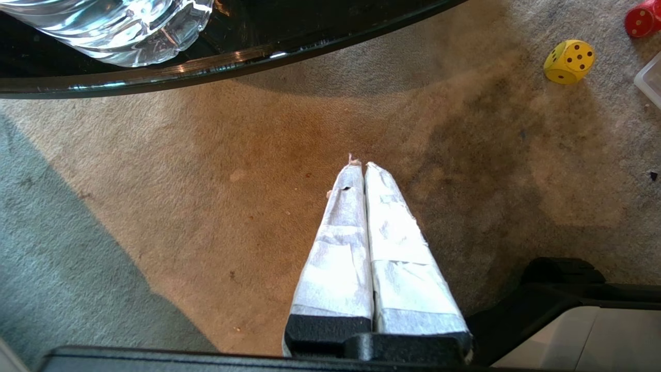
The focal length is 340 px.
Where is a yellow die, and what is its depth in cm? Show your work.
Position in the image: (570, 60)
Edge pixels: (553, 49), (585, 74)
Apparent size = sqrt((585 - 553)^2 + (74 - 49)^2) = 41 px
True size: about 6.5 cm
Depth = focal length * true size / apparent size = 340 * 6.5 / 41 = 53.9 cm
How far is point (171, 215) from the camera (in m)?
0.600
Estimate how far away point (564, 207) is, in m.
0.584
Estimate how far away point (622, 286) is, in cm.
38.3
